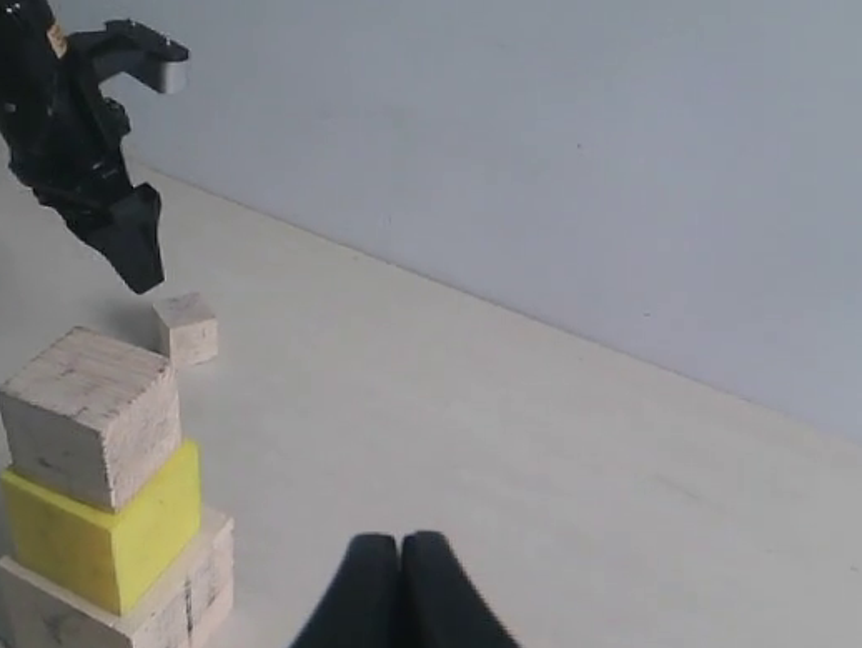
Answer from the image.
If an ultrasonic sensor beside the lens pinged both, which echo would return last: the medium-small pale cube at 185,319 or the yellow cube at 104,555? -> the medium-small pale cube
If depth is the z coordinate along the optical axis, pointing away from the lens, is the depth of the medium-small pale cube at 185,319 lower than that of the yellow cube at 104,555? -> no
